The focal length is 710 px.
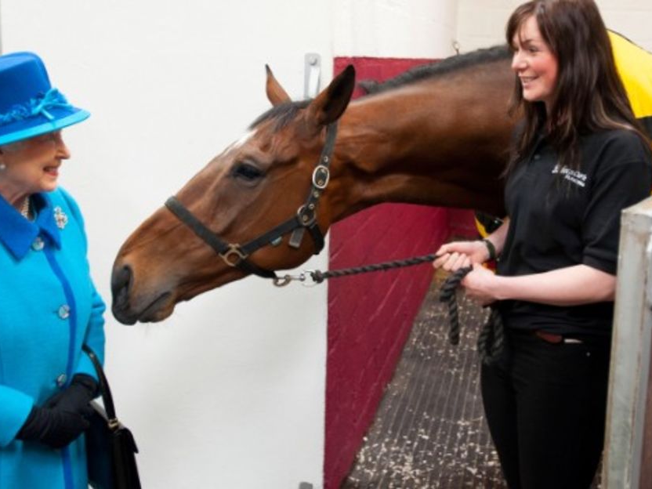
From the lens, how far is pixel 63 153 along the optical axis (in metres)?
1.40

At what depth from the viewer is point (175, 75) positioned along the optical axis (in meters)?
2.11

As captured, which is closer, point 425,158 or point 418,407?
point 425,158

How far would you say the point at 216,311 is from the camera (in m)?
2.24

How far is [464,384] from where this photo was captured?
3.50 m

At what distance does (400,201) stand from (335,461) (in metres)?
0.99

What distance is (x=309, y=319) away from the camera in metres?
2.22

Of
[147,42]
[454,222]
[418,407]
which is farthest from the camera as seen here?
[454,222]

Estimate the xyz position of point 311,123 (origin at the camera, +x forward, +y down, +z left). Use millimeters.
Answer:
(1786, -302, 37)

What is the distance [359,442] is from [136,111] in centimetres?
155

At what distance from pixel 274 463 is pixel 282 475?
0.15 ft

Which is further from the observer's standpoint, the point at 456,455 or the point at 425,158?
the point at 456,455

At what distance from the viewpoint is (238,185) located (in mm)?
1757

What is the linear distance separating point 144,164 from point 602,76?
1.35 m

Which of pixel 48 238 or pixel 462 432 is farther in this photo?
pixel 462 432

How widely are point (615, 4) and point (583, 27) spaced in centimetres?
432

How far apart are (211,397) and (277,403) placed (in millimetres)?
214

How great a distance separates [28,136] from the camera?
4.25 ft

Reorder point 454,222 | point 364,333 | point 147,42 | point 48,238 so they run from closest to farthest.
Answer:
point 48,238 < point 147,42 < point 364,333 < point 454,222

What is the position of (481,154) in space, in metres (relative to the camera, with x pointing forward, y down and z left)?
(2.03, -0.25, -0.44)

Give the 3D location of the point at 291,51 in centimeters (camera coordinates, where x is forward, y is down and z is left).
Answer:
(203, -55, 10)

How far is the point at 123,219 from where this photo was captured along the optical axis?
2.24 m

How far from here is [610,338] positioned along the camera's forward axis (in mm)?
1466
